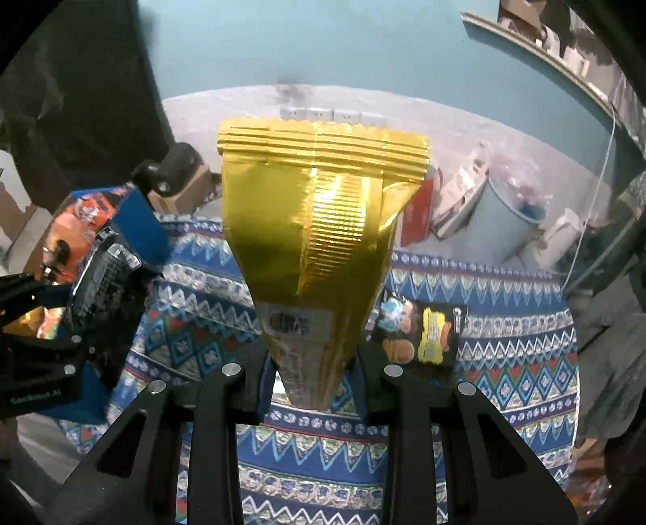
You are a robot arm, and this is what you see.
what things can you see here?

a gold packet, a couple of dark packets, a blue box with an orange packet, a patterned blue cloth, a grey bucket, a white power strip and a black gripper.

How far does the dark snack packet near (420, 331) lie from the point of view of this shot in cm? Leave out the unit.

23.8

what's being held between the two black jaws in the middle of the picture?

a shiny gold packet

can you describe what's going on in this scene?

a black gripper is holding a shiny gold packet upright over a surface covered with a blue patterned cloth. a dark packet with pictures on it lies to the right, and a blue box with more packets is on the left. behind it there's a pale blue wall, a power strip and a bucket with a plastic bag in it.

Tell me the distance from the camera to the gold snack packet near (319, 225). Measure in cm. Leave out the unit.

4.8

